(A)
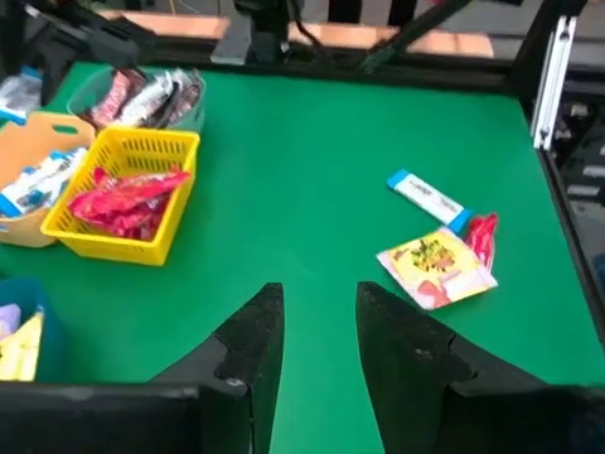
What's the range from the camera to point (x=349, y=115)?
22.0 inches
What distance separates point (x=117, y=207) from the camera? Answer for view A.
14.6 inches
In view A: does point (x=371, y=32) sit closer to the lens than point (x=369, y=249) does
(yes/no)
no
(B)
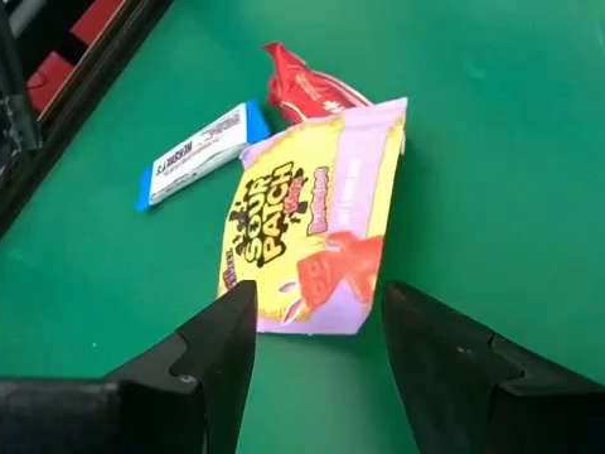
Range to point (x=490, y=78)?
5.6 inches
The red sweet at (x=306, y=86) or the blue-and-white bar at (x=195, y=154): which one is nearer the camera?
the red sweet
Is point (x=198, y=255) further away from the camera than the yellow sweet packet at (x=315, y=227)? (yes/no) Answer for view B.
yes
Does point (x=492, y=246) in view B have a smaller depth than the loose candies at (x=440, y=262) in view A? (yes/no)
yes
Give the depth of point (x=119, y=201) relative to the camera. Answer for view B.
10.1 inches
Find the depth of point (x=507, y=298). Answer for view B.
4.3 inches
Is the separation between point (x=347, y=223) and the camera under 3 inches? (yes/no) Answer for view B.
no
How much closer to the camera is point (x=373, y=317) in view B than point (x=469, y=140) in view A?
16.1 inches
